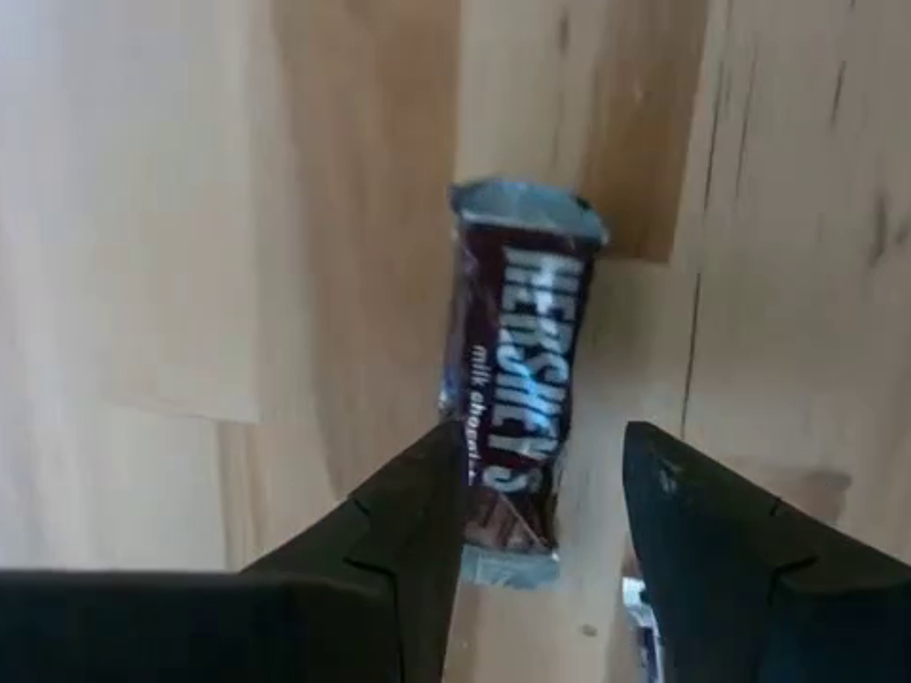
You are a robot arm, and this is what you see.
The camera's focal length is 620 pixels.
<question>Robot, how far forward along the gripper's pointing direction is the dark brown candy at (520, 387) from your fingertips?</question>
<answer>15 mm</answer>
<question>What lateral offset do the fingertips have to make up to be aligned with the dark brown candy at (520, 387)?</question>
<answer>5 mm to the left</answer>
